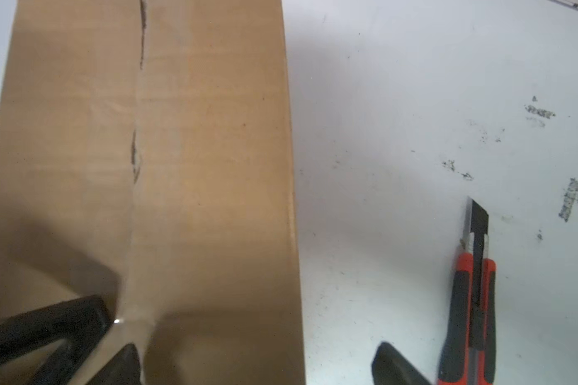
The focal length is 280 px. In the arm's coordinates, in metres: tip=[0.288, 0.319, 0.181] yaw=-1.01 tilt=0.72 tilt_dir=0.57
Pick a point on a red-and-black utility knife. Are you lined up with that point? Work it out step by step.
Red-and-black utility knife: pixel (468, 352)
Where the gripper would land if lowered straight down: (255, 351)
Error right in the image ≈ 0.180 m
Error up in the image ≈ -0.035 m
Image right, in the arm's axes = (cos(yaw), sin(yaw)) = (cos(-1.01), sin(-1.01)) = (0.532, -0.847)
Image up, in the arm's axes = (-sin(yaw), cos(yaw)) = (0.847, 0.532)
Move = error right · image right + error up · image up = 0.180 · (0.532, -0.847) + (-0.035) · (0.847, 0.532) = (0.066, -0.171) m
Goal = tip + move = (0.288, 0.319) + (0.066, -0.171) = (0.354, 0.148) m
Length of the move = √(0.066² + (-0.171)²) = 0.183 m
Lined up (within 0.02 m)? 0.183 ≥ 0.02, so no
